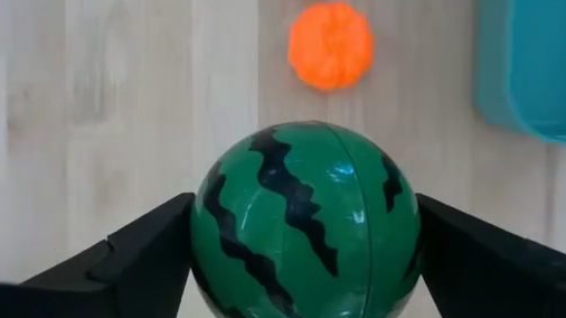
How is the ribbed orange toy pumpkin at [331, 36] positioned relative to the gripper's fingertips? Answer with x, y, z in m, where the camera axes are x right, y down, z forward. 0.023, -0.083, 0.095
